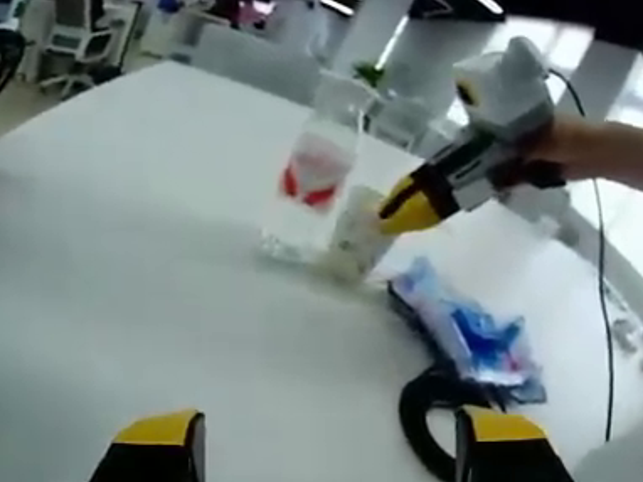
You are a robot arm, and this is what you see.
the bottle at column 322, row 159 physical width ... 5cm
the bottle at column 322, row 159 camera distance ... 29cm
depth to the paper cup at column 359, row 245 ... 34cm
